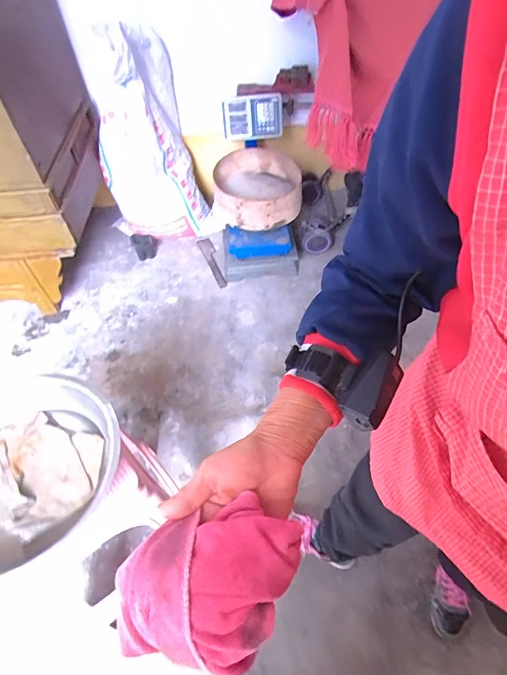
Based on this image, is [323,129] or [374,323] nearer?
[374,323]

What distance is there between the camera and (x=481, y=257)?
0.22 m

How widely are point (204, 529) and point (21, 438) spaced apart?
63.5cm

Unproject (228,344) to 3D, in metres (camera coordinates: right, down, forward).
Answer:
(-0.093, 0.025, 1.486)

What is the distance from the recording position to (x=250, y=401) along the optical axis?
1335 millimetres

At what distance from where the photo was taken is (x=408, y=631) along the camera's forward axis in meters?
0.95

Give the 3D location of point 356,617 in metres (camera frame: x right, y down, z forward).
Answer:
(0.251, 0.685, 0.985)

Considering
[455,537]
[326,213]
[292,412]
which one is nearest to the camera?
[292,412]

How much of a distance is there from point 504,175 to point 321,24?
1111 millimetres

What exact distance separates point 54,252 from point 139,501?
1.00 metres

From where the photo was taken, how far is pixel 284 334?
1.50 meters

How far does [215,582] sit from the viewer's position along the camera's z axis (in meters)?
0.28

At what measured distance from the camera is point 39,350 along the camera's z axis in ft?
5.03

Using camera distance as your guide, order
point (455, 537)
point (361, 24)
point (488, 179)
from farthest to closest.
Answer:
point (361, 24), point (455, 537), point (488, 179)

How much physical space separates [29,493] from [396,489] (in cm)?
63.7

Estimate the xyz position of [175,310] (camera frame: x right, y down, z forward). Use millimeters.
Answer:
(-308, -106, 1587)

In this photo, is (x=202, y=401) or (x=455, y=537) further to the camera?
(x=202, y=401)

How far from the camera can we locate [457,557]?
21.77 inches

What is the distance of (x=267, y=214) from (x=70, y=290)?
878mm

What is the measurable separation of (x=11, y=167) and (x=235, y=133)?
0.83m

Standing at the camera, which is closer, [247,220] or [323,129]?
[323,129]

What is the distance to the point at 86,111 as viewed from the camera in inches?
61.20

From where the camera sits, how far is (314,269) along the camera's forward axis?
1.68 m
